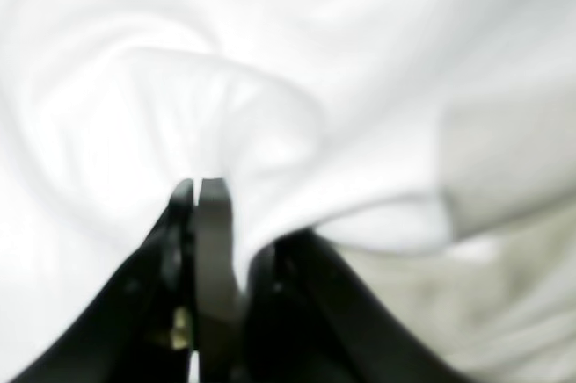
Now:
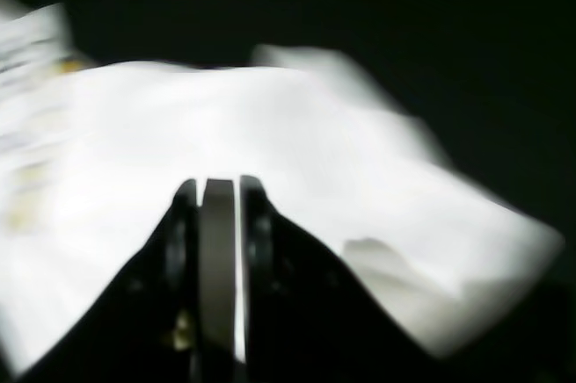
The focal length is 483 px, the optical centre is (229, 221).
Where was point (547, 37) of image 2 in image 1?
out of view
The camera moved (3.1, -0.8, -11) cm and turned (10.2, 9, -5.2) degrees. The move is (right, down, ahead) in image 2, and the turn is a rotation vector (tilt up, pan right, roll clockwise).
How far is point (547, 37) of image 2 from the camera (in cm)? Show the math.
In image 1: out of view, so can't triangulate
Depth ≈ 29.4 cm
